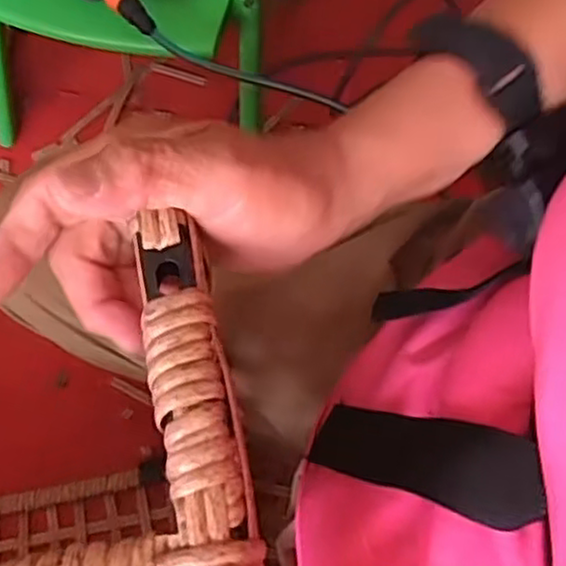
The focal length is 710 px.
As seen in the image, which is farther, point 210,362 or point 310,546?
point 310,546

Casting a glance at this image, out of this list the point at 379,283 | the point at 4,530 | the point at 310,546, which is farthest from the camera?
the point at 4,530

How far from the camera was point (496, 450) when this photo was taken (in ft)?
0.806

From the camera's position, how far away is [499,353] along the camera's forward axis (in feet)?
0.908

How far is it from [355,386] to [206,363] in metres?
0.153

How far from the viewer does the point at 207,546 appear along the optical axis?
7.85 inches

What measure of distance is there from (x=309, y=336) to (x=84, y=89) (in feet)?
2.334

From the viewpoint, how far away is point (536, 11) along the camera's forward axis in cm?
30.5

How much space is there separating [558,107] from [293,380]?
218mm

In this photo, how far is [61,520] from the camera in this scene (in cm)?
79.9

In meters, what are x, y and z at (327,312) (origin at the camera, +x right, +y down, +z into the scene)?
(0.026, 0.017, 0.427)

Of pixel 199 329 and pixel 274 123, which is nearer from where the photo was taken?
pixel 199 329

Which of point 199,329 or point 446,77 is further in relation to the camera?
point 446,77

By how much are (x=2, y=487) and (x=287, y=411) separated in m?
0.534

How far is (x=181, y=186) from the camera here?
0.228 meters

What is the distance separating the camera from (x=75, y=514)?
2.631 feet

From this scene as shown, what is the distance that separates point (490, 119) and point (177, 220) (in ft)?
0.456

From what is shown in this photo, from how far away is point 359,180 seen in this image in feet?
0.912

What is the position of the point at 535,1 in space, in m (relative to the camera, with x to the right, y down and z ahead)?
(0.105, -0.118, 0.306)

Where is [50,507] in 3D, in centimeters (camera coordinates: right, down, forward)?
(-26.2, 25.3, 79.2)

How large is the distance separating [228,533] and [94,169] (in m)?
0.115

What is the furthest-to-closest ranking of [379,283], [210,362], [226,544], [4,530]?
[4,530] > [379,283] > [210,362] > [226,544]

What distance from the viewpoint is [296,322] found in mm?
429
